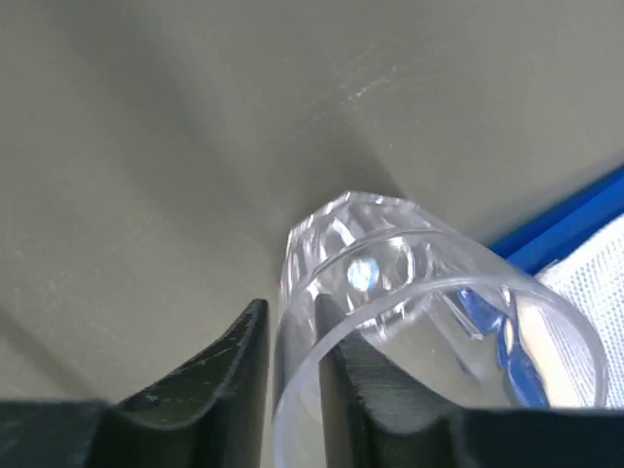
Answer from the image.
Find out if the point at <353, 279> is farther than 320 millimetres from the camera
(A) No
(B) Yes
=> (A)
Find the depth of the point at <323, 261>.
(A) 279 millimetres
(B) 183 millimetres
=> (B)
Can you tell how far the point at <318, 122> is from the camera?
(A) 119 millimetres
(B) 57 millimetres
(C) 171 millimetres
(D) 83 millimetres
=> (C)
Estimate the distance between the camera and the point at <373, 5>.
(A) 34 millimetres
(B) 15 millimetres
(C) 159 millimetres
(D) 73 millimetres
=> (C)
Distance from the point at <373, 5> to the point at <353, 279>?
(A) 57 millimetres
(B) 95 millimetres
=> (B)
